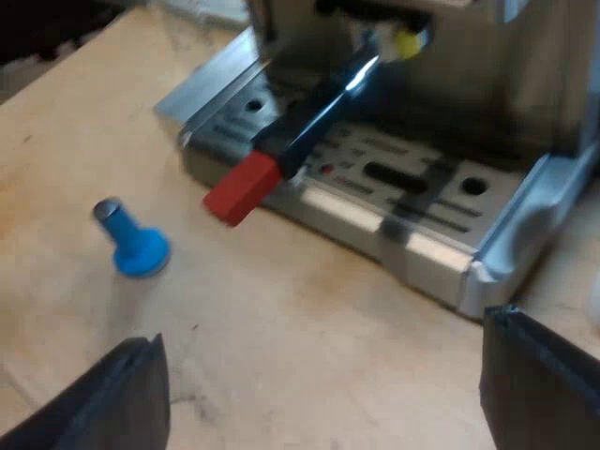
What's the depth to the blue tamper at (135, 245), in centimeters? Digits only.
48.7
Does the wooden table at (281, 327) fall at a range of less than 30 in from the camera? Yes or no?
yes
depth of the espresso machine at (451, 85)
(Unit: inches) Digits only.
17.4
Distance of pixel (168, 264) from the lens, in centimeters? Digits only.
50.7
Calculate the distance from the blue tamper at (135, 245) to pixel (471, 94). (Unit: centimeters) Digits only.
29.8
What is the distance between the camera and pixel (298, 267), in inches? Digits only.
18.7
